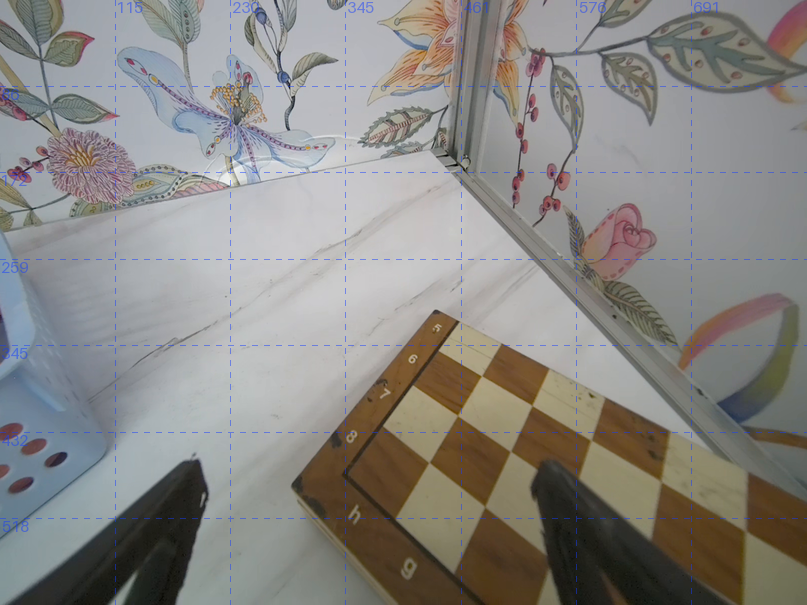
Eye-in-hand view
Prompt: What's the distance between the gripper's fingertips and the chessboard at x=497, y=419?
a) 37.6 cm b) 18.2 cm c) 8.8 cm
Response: c

